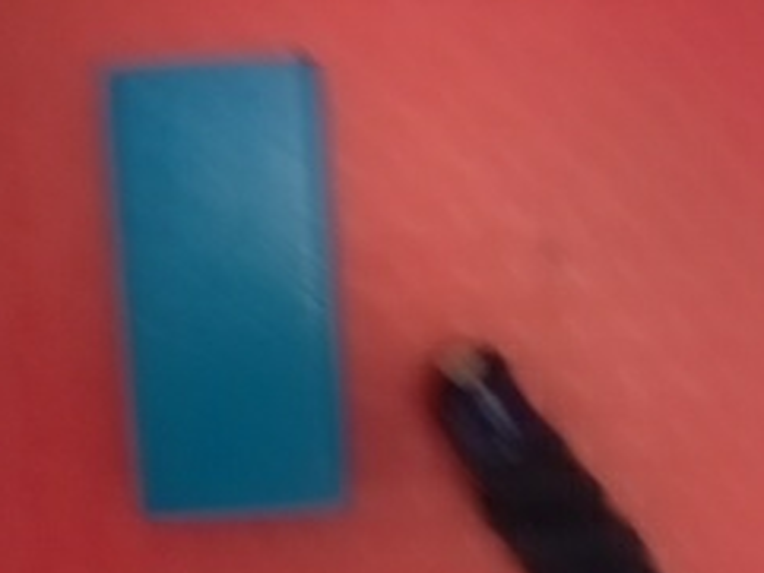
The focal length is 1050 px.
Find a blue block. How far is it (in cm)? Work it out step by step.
Location: (220, 144)
Edges: (212, 65), (244, 513)
Size in the image = √((244 − 212)² + (513 − 65)²) = 449 px
Actual size ≈ 7.4 cm
Depth = focal length × actual size ÷ size in the image = 1050 × 7.4 ÷ 449 = 17.3 cm
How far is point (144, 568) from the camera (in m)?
0.183
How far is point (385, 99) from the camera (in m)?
0.178
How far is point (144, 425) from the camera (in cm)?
17.6
